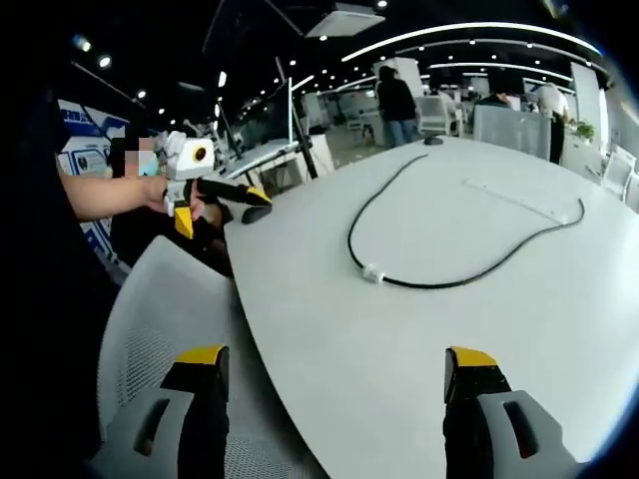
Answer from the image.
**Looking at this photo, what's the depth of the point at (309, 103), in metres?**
about 4.384 metres

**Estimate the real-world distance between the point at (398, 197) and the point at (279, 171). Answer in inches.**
about 85.0 inches

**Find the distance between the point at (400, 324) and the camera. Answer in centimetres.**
about 22.1 centimetres

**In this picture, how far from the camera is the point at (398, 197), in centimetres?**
about 46.2 centimetres

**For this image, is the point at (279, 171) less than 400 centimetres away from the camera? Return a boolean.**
true

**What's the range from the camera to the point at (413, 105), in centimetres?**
about 229.4 centimetres

